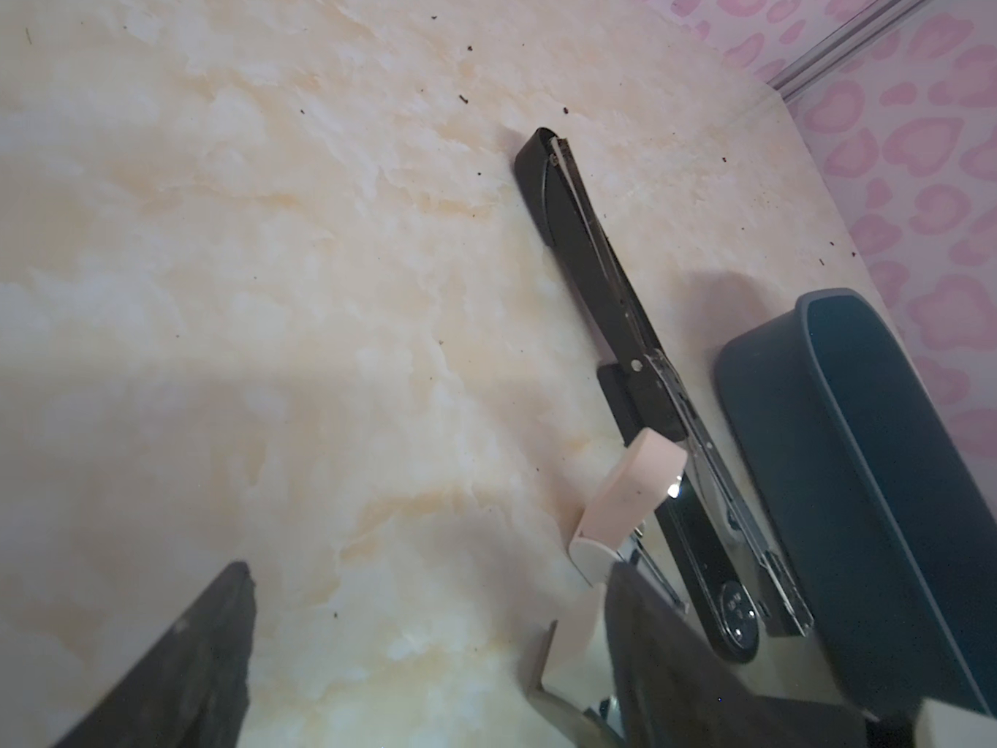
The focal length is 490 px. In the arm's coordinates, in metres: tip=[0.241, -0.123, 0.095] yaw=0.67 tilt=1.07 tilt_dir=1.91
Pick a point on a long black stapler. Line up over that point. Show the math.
Long black stapler: pixel (641, 384)
Spot straight below the gripper: (283, 599)
Gap right in the image ≈ 0.179 m
Gap up in the image ≈ 0.094 m
Image right, in the arm's axes = (cos(yaw), sin(yaw)) = (cos(0.67), sin(0.67)) = (0.784, 0.621)
Image up, in the arm's axes = (-sin(yaw), cos(yaw)) = (-0.621, 0.784)
Move = gap right × image right + gap up × image up = 0.179 × (0.784, 0.621) + 0.094 × (-0.621, 0.784) = (0.082, 0.185) m
Target = tip + move = (0.241, -0.123) + (0.082, 0.185) = (0.323, 0.062) m
Distance to move = √(0.082² + 0.185²) = 0.202 m
Lined up to begin with (within 0.02 m)? 0.202 ≥ 0.02, so no
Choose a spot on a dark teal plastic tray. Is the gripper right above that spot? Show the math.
Dark teal plastic tray: pixel (928, 618)
Spot straight below the gripper: (283, 599)
Gap right in the image ≈ 0.307 m
Gap up in the image ≈ -0.011 m
Image right, in the arm's axes = (cos(yaw), sin(yaw)) = (cos(0.67), sin(0.67)) = (0.784, 0.621)
Image up, in the arm's axes = (-sin(yaw), cos(yaw)) = (-0.621, 0.784)
Move = gap right × image right + gap up × image up = 0.307 × (0.784, 0.621) + (-0.011) × (-0.621, 0.784) = (0.248, 0.182) m
Target = tip + move = (0.241, -0.123) + (0.248, 0.182) = (0.489, 0.059) m
Distance to move = √(0.248² + 0.182²) = 0.308 m
Lined up (within 0.02 m)? 0.308 ≥ 0.02, so no
